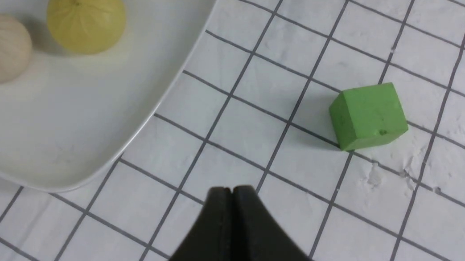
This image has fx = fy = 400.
Operator: For the green cube at 366,111 to come early in a sideways sweep across the picture, which side should the sweep start on, right or left? Return JSON.
Robot: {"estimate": "right"}
Operator: Turning the photo upside down by spinning it 180 degrees, on which side would the green cube at 366,111 appear, left or right? Return JSON.
Robot: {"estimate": "left"}
